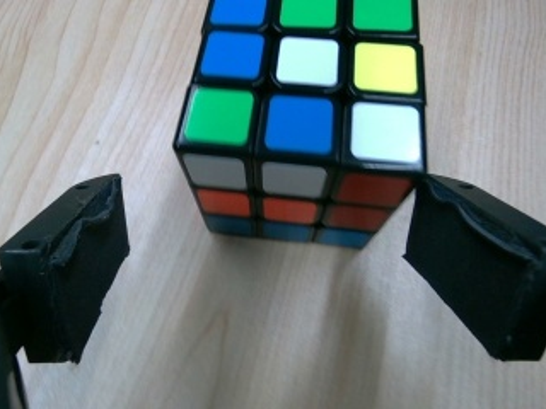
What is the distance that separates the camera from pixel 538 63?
168 mm

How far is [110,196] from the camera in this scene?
0.09 metres

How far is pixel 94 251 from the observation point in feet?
0.26

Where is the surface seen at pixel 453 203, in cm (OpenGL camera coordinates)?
(3.8, 0.0, -8.1)

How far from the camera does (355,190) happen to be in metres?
0.09

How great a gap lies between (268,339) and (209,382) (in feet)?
0.07

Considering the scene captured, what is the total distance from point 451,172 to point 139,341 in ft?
0.42

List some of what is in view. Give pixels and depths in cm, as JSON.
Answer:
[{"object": "puzzle cube", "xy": [302, 128], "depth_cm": 8.0}]

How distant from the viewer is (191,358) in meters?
0.12

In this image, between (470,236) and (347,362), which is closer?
(470,236)

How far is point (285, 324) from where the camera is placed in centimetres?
12.0

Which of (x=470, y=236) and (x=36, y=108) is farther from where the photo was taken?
(x=36, y=108)

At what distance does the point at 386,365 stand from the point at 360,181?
0.07 metres

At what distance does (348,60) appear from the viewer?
3.40 inches

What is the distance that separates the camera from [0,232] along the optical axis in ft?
0.43

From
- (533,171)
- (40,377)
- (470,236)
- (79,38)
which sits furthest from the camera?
(79,38)

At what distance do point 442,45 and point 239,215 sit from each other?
0.13m

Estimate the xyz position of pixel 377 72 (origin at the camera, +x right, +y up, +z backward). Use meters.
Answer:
(0.023, 0.030, -0.085)
